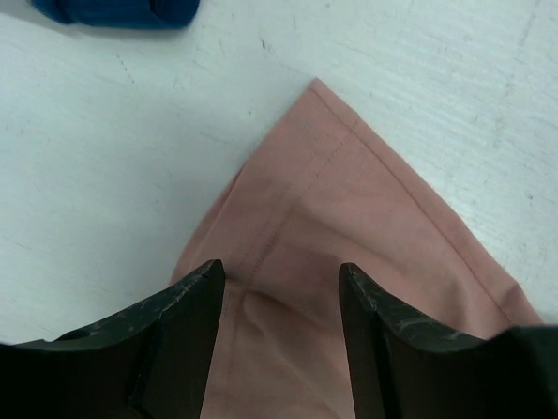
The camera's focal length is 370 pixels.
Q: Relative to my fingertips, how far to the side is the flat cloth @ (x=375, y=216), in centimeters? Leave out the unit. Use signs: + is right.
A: 4.2
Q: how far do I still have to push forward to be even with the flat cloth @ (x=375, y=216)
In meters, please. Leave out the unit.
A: 0.026
